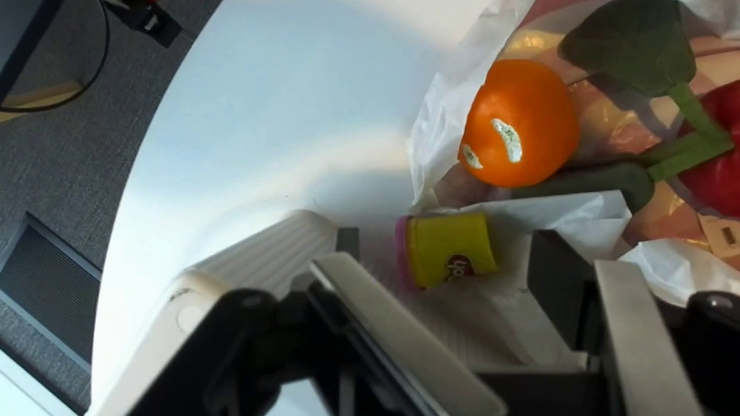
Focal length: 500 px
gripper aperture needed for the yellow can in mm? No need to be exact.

about 55mm

